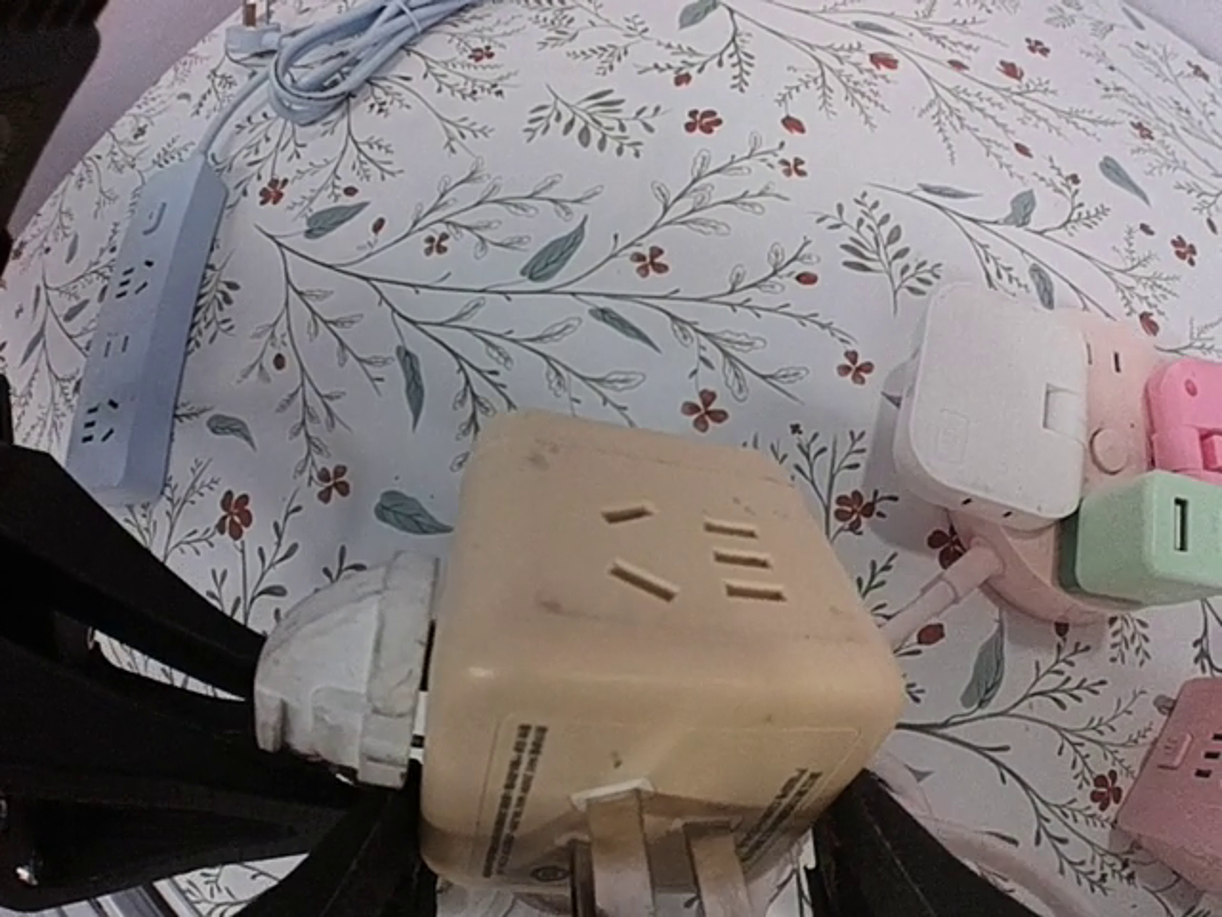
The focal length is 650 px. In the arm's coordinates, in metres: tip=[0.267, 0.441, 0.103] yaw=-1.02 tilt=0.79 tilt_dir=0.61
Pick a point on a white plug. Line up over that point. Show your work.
White plug: at (990, 434)
Where the gripper would land: (621, 790)
Gap right in the picture ≈ 0.095 m
Gap up in the picture ≈ 0.071 m
Picture right, in the arm's axes = (cos(yaw), sin(yaw)) = (cos(-1.02), sin(-1.02)) = (0.523, -0.852)
Picture up, in the arm's axes = (-sin(yaw), cos(yaw)) = (0.852, 0.523)
Move = gap right * picture right + gap up * picture up = 0.095 * (0.523, -0.852) + 0.071 * (0.852, 0.523) = (0.110, -0.044) m
Goal = tip + move = (0.267, 0.441) + (0.110, -0.044) = (0.377, 0.397) m
Distance to move = sqrt(0.110^2 + (-0.044)^2) = 0.118 m
Lined up already (within 0.02 m)? 0.118 >= 0.02, so no
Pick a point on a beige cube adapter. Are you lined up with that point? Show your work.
Beige cube adapter: at (655, 631)
Where the gripper would land: (621, 790)
Gap right in the picture ≈ 0.007 m
Gap up in the picture ≈ 0.023 m
Picture right, in the arm's axes = (cos(yaw), sin(yaw)) = (cos(-1.02), sin(-1.02)) = (0.523, -0.852)
Picture up, in the arm's axes = (-sin(yaw), cos(yaw)) = (0.852, 0.523)
Move = gap right * picture right + gap up * picture up = 0.007 * (0.523, -0.852) + 0.023 * (0.852, 0.523) = (0.023, 0.006) m
Goal = tip + move = (0.267, 0.441) + (0.023, 0.006) = (0.290, 0.447) m
Distance to move = sqrt(0.023^2 + 0.006^2) = 0.024 m
Lined up (within 0.02 m)? 0.024 >= 0.02, so no
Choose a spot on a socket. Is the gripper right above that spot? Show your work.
Socket: at (138, 348)
Where the gripper would land: (621, 790)
Gap right in the picture ≈ -0.202 m
Gap up in the picture ≈ 0.139 m
Picture right, in the arm's axes = (cos(yaw), sin(yaw)) = (cos(-1.02), sin(-1.02)) = (0.523, -0.852)
Picture up, in the arm's axes = (-sin(yaw), cos(yaw)) = (0.852, 0.523)
Move = gap right * picture right + gap up * picture up = -0.202 * (0.523, -0.852) + 0.139 * (0.852, 0.523) = (0.013, 0.245) m
Goal = tip + move = (0.267, 0.441) + (0.013, 0.245) = (0.280, 0.686) m
Distance to move = sqrt(0.013^2 + 0.245^2) = 0.245 m
Lined up (within 0.02 m)? 0.245 >= 0.02, so no
